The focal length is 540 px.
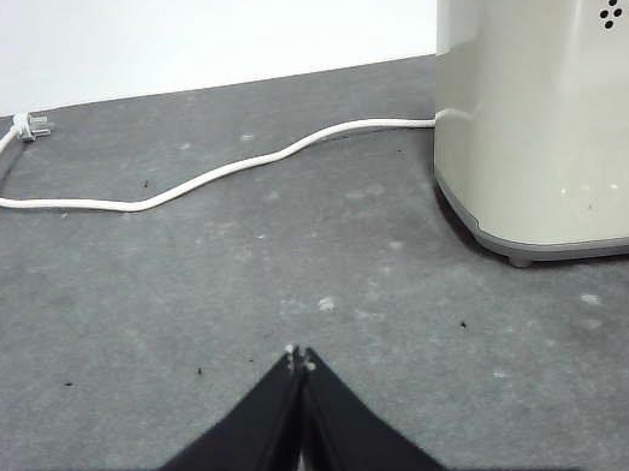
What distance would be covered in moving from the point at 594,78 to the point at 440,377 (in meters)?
0.16

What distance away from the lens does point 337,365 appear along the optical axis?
0.28 m

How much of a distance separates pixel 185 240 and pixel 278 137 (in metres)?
0.19

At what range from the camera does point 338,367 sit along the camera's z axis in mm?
280

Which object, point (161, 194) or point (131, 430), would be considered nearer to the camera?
point (131, 430)

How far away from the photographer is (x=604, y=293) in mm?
306

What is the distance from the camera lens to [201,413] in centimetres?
26.4

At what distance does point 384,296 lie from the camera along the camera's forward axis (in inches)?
12.78

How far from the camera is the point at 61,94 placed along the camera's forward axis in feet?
2.35

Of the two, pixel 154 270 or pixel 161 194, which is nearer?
pixel 154 270

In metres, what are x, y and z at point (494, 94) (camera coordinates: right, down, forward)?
(0.093, -0.073, 0.289)

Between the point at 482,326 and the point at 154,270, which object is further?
the point at 154,270

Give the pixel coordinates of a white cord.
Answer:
(196,179)

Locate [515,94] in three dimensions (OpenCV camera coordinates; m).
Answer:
(0.099, -0.070, 0.277)

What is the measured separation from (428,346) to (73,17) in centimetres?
61.4

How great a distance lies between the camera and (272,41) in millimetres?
719

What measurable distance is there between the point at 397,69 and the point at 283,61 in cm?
15.1

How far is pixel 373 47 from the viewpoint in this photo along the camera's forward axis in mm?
740
